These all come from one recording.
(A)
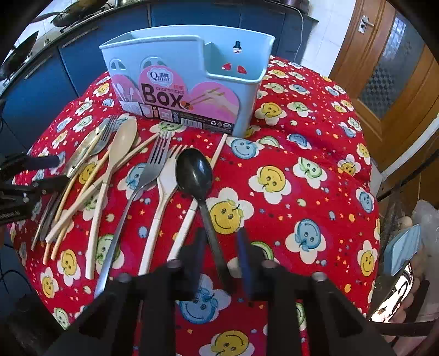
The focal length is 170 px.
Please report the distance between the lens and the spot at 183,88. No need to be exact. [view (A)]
approximately 14 cm

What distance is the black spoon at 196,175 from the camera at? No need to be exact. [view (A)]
approximately 13 cm

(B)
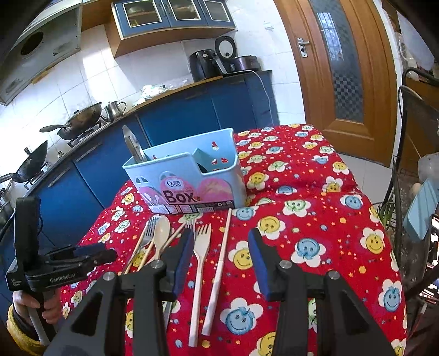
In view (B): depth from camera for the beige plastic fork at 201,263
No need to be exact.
approximately 19 cm

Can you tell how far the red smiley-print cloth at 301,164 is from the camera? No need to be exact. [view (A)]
approximately 16 cm

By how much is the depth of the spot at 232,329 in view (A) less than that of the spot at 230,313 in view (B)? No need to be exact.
4 cm

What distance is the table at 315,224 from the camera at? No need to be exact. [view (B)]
approximately 18 cm

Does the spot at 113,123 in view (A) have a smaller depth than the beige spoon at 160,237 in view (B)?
yes

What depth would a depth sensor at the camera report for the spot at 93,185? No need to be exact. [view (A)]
approximately 13 cm

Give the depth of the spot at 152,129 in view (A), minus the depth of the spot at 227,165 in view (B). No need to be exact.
-11 cm

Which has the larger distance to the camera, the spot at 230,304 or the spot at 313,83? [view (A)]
the spot at 313,83

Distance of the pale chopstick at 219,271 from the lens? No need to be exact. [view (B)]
approximately 17 cm

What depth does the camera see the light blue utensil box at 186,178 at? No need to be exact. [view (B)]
approximately 24 cm

